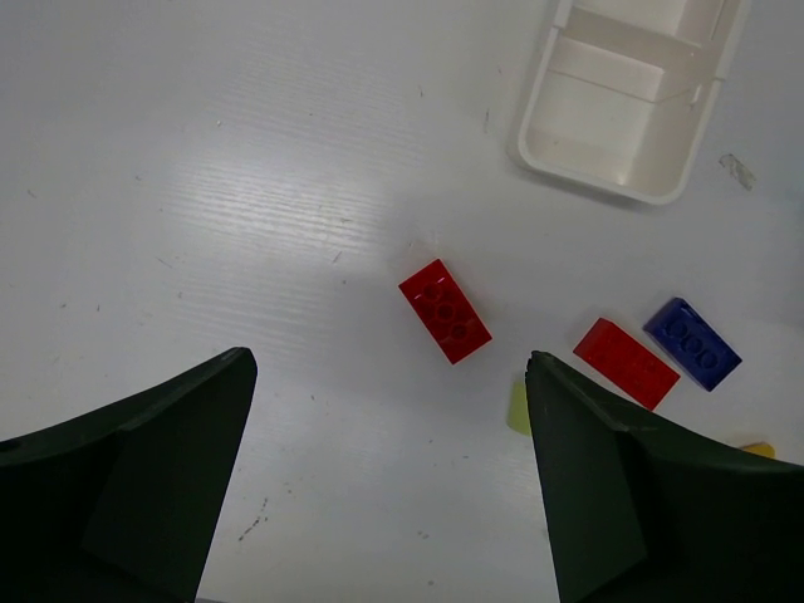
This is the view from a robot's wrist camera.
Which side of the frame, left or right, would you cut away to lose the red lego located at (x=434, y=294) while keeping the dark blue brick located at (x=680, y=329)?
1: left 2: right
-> 1: left
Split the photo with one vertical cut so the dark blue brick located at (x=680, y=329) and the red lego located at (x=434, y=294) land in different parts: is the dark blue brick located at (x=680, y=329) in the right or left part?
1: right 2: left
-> 1: right
